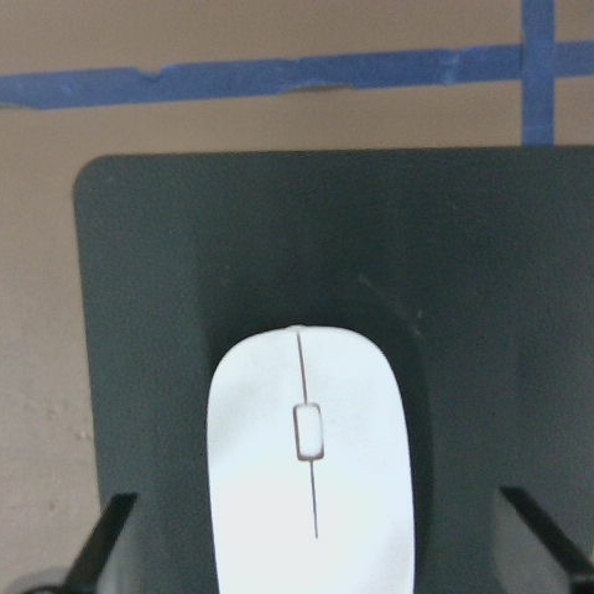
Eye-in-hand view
How far are you from the mouse? Measure from the fingertips. No need to be exact. Use a full sentence. Measured from the fingertips, the mouse is 10 mm away.
